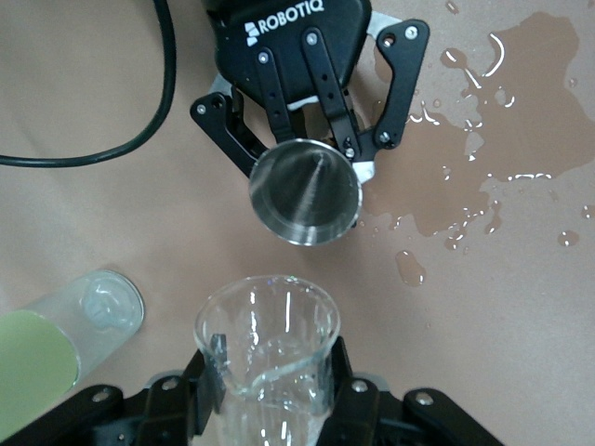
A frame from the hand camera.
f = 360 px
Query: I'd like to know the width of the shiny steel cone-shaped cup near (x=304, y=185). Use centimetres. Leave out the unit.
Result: 4.8
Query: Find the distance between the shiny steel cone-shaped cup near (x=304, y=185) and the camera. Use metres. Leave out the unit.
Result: 0.160
